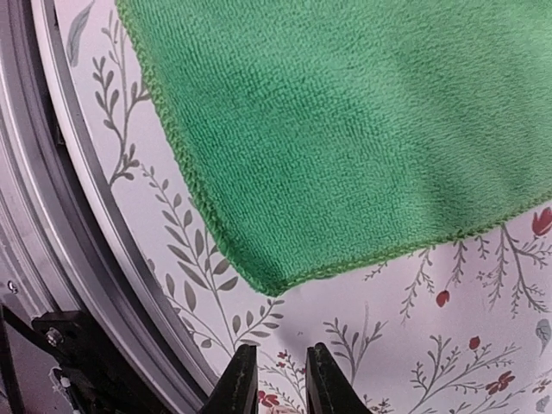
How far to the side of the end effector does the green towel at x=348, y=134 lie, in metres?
Right by 0.019 metres.

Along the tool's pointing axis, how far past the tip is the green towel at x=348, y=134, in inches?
0.8 inches.

